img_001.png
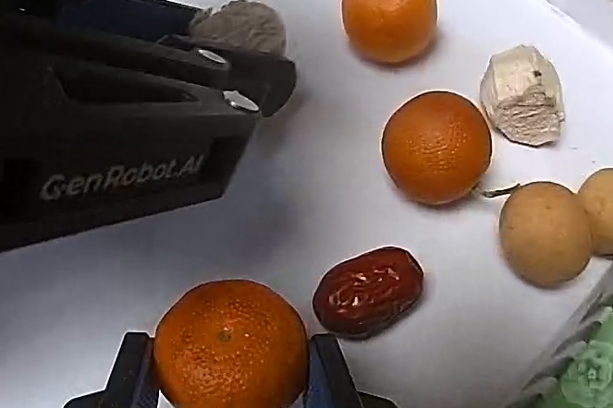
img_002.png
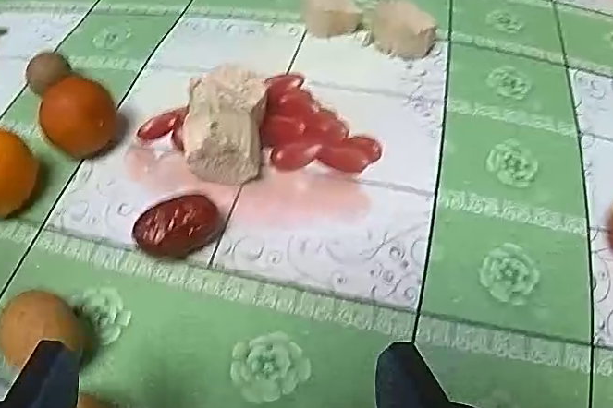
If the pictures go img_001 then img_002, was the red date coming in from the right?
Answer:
yes
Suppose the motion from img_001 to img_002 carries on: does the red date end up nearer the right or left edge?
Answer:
left
